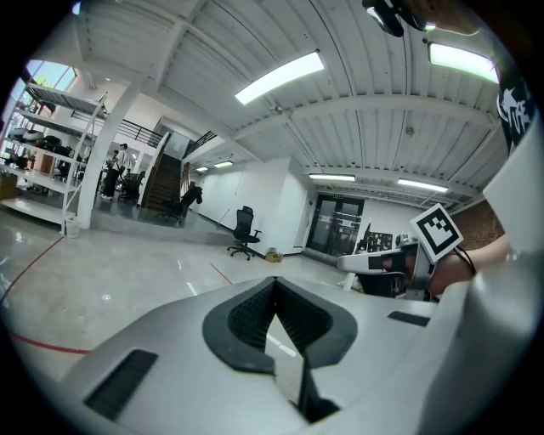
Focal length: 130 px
<question>Please report the distance between the lens and the point at (x=326, y=283). Give it in m.</question>
<answer>2.43 meters</answer>
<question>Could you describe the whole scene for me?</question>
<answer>This is a wide fisheye view of a bright, industrial-style room with a shiny pale floor, white walls and a white ribbed ceiling with long light panels. White shelving and a dark staircase are on the left, a black office chair stands near the middle, and a black-and-white square marker is on the right. The grey body and dark jaws of a gripper fill the bottom of the view.</answer>
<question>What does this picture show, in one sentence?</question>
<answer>It shows a fisheye view over a gripper's dark jaws into a spacious white workshop or office with shelves, stairs and office chairs.</answer>
<question>Seen from the camera, which is farther off, the point at (x=214, y=273) or the black swivel chair at pixel (x=245, y=231)?</question>
<answer>the black swivel chair at pixel (x=245, y=231)</answer>
<question>Work out how far the point at (x=387, y=180) is from the camera's viewpoint. Give it in m.</question>
<answer>2.79 meters</answer>
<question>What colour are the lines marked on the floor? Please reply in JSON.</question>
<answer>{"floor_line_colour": "red"}</answer>
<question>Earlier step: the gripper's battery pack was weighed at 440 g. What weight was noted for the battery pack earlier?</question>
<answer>440 g</answer>
